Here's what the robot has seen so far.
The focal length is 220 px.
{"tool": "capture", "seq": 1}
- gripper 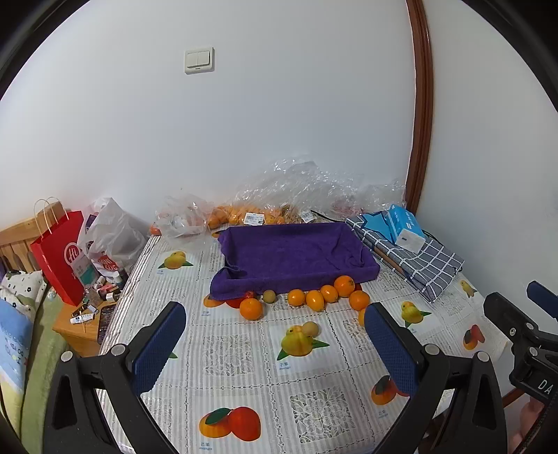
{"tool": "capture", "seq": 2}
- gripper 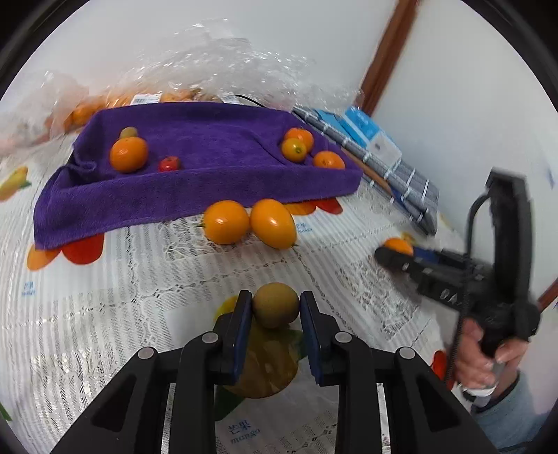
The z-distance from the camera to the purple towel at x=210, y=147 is 23.5 cm.
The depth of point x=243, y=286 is 13.8 cm.
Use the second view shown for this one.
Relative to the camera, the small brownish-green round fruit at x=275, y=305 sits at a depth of 11.0 cm.
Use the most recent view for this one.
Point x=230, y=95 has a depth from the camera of 32.5 cm.
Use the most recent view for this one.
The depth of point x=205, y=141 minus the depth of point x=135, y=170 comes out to 7.8 cm.
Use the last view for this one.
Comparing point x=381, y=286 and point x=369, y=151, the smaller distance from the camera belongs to point x=381, y=286.
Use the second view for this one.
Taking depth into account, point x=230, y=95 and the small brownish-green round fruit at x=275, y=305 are 38.1 cm apart.
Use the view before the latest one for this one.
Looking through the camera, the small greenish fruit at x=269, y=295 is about 39.0 cm away.
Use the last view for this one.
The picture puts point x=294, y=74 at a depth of 40.7 cm.
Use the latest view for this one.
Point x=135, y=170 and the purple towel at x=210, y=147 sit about 9.9 cm from each other.
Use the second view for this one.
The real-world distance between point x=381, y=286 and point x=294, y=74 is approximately 50.9 cm.
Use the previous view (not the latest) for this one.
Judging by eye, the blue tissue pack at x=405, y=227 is 49.6 cm from the camera.
